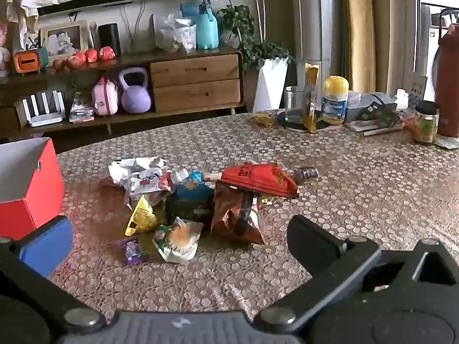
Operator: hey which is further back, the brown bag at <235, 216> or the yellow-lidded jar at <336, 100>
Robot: the yellow-lidded jar
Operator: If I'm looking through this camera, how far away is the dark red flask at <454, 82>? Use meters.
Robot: ~0.571 m
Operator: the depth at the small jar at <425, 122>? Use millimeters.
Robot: ~585 mm
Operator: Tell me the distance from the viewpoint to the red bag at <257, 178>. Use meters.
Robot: ~0.454 m
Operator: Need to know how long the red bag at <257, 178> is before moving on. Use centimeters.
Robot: ~10.5 cm
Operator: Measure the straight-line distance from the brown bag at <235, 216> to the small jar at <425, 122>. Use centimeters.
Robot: ~51.3 cm
